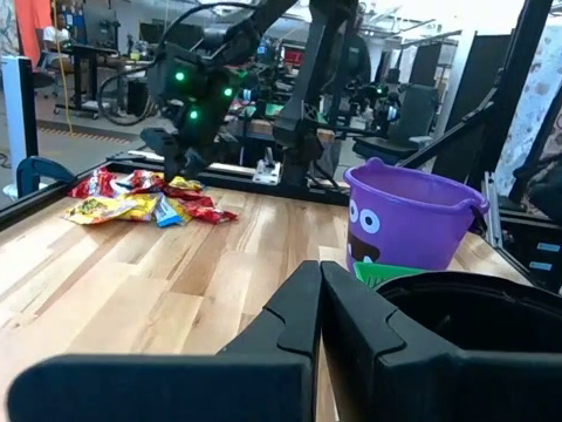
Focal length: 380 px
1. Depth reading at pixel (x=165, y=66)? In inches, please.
20
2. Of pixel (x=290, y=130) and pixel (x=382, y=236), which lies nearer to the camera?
pixel (x=382, y=236)
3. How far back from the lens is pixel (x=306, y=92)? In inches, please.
28
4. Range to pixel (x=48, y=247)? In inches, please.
18
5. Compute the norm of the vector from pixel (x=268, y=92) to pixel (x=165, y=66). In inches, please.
56
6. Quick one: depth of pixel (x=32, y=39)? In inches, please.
161
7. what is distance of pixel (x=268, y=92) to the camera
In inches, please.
74
